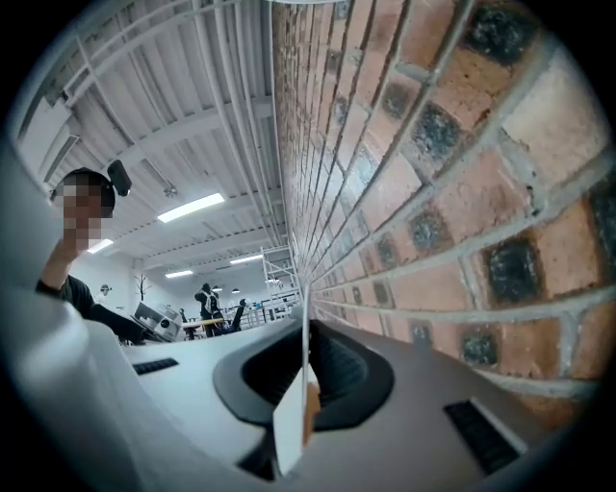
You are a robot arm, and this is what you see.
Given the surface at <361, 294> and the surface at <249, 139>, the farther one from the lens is the surface at <249, 139>.
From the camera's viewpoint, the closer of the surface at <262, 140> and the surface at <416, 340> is the surface at <416, 340>.
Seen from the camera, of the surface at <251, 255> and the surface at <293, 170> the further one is the surface at <251, 255>.
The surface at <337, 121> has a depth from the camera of twenty-two centimetres.
